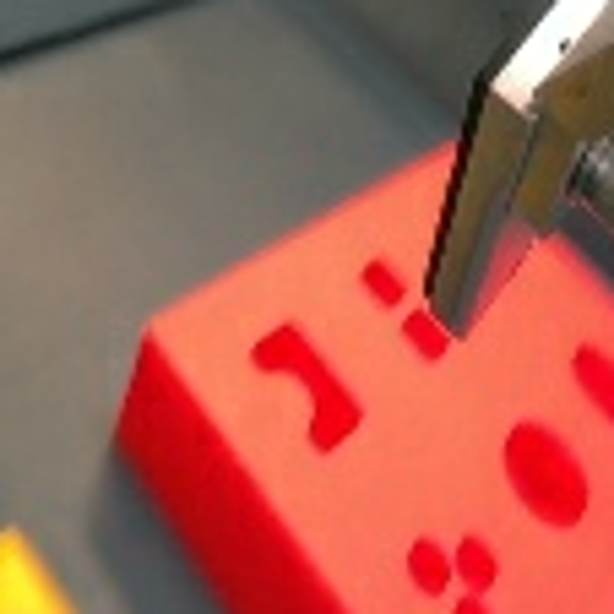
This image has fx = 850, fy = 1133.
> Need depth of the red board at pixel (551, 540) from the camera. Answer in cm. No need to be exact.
about 33 cm
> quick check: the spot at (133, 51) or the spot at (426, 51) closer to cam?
the spot at (133, 51)
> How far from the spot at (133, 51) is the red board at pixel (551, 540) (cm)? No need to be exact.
about 30 cm
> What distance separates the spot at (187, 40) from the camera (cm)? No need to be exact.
about 51 cm
